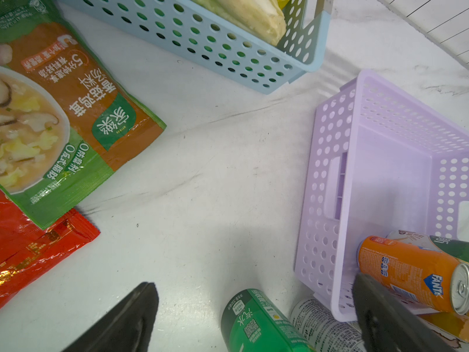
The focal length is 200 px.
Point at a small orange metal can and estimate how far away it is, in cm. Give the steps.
Position in the image: (426, 275)
Edge pixels: (405, 296), (425, 249)
Span in pixels = sqrt((425 - 405)^2 + (296 - 249)^2) = 51 px
True span ≈ 6.1 cm
Depth = focal length * true span / span in pixels = 200 * 6.1 / 51 = 23.9 cm
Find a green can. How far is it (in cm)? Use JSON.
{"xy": [256, 328], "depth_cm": 18.3}
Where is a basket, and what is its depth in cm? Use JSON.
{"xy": [176, 25], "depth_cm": 16.9}
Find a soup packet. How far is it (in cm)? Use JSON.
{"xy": [49, 125], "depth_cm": 16.1}
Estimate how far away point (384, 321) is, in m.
0.071
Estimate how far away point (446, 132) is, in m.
0.302
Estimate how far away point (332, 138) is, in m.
0.243
